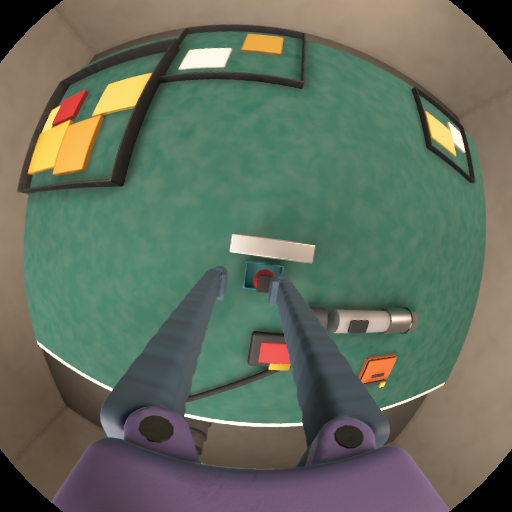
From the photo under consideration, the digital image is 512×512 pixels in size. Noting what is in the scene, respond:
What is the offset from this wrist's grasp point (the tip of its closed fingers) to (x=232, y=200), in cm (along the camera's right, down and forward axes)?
(-3.6, -16.1, 8.5)

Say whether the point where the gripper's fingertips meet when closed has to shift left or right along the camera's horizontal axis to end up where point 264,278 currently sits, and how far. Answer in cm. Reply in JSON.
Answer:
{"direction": "right", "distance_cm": 2.6}

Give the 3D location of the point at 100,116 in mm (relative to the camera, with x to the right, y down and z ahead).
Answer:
(-457, -410, 327)

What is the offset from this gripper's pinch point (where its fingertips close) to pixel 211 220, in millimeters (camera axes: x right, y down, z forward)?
(-79, -120, 87)

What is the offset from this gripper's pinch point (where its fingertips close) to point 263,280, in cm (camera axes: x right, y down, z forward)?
(2.4, -0.7, 1.3)

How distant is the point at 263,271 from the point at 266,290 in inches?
1.45

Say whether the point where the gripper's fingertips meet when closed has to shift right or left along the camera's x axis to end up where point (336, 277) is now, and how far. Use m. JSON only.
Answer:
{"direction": "right", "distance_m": 0.193}

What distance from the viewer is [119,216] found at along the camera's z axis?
0.375 metres

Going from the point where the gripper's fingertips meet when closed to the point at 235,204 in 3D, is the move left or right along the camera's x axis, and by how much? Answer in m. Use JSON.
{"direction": "left", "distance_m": 0.030}

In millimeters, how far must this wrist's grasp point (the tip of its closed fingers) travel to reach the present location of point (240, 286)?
104

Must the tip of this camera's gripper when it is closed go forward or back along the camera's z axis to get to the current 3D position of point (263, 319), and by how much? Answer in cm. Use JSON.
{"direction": "forward", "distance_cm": 10.8}

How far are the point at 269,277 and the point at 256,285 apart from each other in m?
0.035

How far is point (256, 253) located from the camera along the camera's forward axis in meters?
0.285

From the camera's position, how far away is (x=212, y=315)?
40.2cm

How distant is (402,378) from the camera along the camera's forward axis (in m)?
0.451

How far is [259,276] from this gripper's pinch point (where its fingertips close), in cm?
2.5

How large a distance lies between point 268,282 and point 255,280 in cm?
3.1

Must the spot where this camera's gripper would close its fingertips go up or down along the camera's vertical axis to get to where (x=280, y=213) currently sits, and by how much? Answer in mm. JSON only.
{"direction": "up", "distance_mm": 134}

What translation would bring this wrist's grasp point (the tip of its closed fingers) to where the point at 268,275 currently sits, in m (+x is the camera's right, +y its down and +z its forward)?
(0.033, -0.015, 0.014)

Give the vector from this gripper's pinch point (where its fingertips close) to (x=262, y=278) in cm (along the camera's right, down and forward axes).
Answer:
(2.3, -1.0, 1.2)
